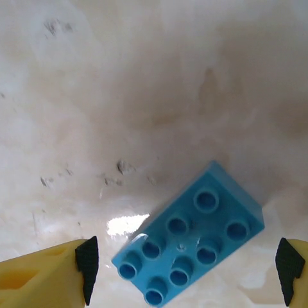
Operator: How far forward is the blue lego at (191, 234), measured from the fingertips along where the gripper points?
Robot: 9 mm
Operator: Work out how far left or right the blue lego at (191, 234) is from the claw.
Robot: 2 mm to the right
